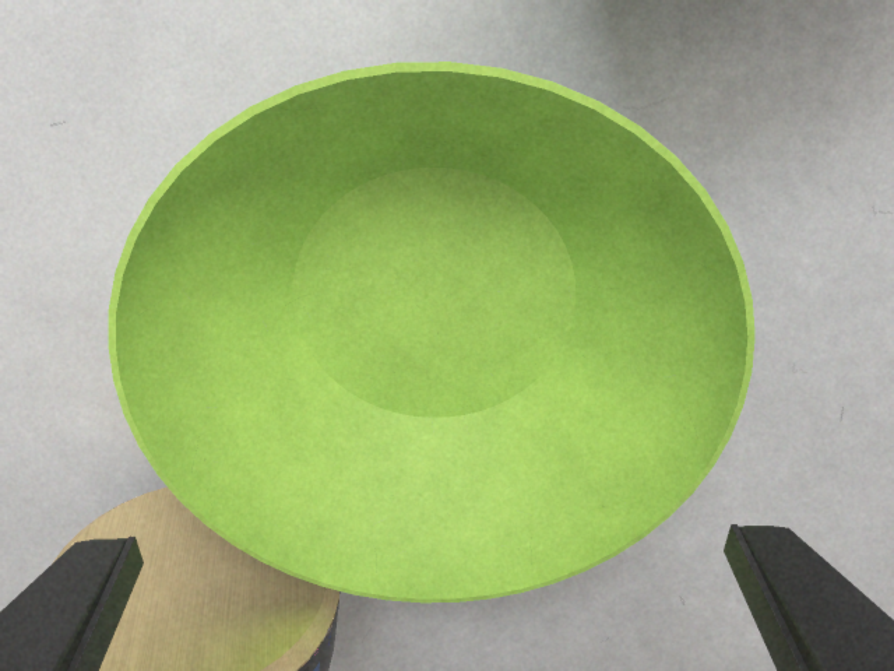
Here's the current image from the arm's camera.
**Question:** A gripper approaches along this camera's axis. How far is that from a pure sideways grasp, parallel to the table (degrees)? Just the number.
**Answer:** 59

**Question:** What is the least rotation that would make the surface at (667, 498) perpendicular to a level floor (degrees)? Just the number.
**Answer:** 19

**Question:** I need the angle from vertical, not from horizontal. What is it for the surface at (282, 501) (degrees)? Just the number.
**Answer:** 34

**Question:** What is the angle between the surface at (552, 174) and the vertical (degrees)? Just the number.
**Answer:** 43

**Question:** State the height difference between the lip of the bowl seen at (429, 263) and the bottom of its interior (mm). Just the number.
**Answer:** 44

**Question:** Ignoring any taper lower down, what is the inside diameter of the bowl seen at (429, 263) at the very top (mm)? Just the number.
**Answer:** 148

